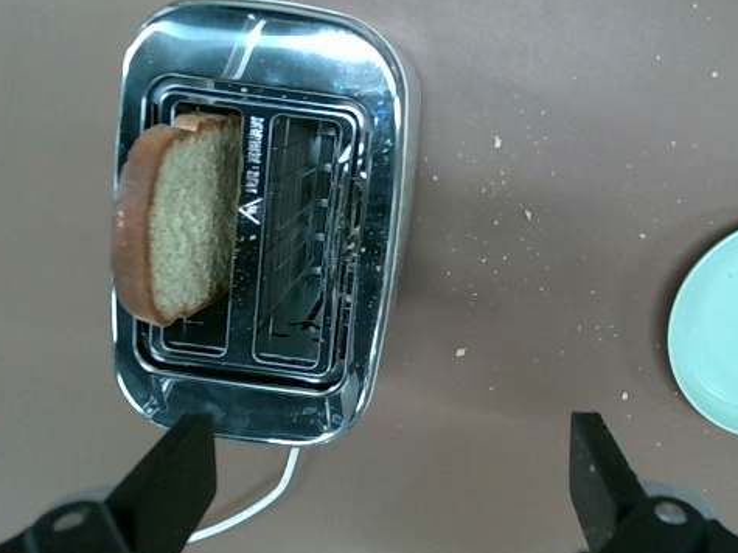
Prompt: If we only count the gripper's forward direction, how far is the slice at (x=176, y=191) from the fingertips?
Response: roughly 12.9 centimetres

Prompt: If we only count the gripper's forward direction, how far is the toaster at (x=277, y=361) from the fingertips?
Response: roughly 16.7 centimetres

Prompt: Move the jaws to point at the slice at (x=176, y=191): how far each way?
Response: left by 11.3 centimetres, then up by 5.4 centimetres

Prompt: Is the gripper currently to the right of the toaster at (x=277, y=361), so that it must move left?
Response: yes

